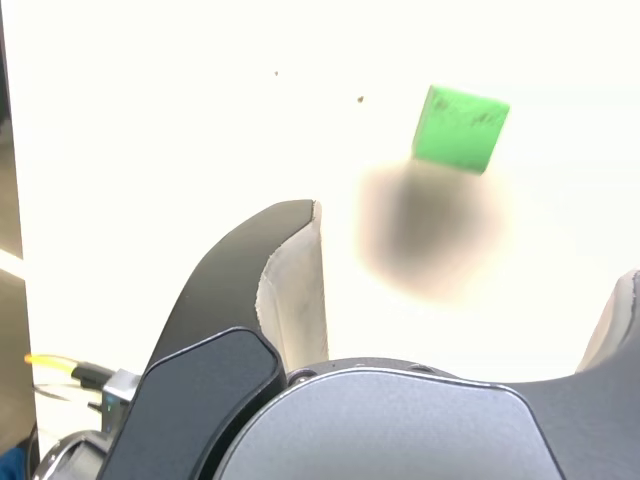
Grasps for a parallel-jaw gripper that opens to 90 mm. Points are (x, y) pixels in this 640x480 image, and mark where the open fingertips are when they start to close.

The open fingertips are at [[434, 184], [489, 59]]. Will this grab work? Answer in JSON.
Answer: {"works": true}

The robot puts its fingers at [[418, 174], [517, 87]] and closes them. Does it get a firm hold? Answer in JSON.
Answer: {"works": true}

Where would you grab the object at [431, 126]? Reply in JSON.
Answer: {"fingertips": [[403, 112], [506, 137]]}

